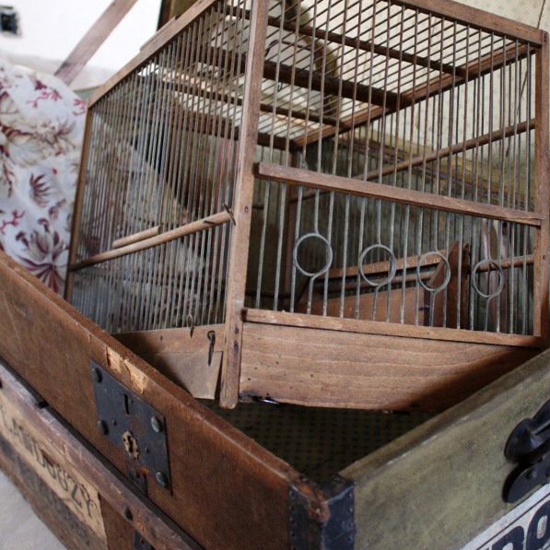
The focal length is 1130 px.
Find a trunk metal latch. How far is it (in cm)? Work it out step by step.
Position in the image: (132, 429)
Edge pixels: (91, 360), (169, 491)
Size in the image = sqrt((169 - 91)**2 + (491 - 360)**2) = 152 px
Physical size ~ 10.9 cm
Depth = focal length * physical size / size in the image = 1130 * 10.9 / 152 = 81.0 cm
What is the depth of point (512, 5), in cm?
115.8
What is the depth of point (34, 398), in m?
0.956
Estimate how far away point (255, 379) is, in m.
0.770
